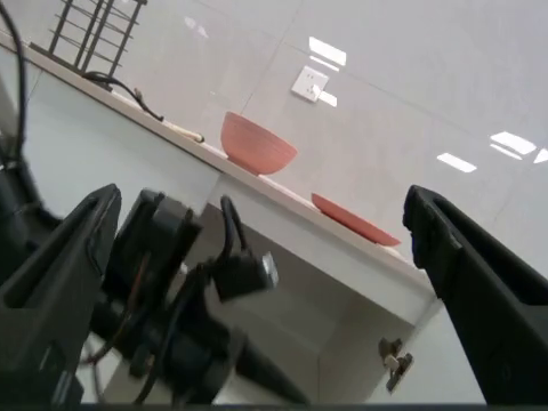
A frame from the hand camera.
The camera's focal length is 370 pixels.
[request] What depth does the camera see pixel (370,267) at in centimeters? Answer in a sentence.
[reply] Measured from the camera, pixel (370,267) is 55.8cm away.
[request] what depth is pixel (425,329) at
(in centimeters) Answer in a sentence.
[reply] The range from the camera to pixel (425,329) is 55.6cm.
[request] what is distance of pixel (435,104) to the camera
(in centimeters) Answer in a sentence.
[reply] The depth of pixel (435,104) is 111.8cm.
[request] Guess how far pixel (451,146) is from the lens. (in centimeters) Answer in a sentence.
[reply] From where the picture was taken, pixel (451,146) is about 111.7cm away.
[request] Depth to pixel (468,119), please. (in centimeters) Answer in a sentence.
[reply] Pixel (468,119) appears at a camera distance of 110.8cm.
[request] I want to know how far pixel (492,210) is from pixel (451,146). (in centimeters) Answer in a sentence.
[reply] The distance from pixel (492,210) to pixel (451,146) is 21.4cm.
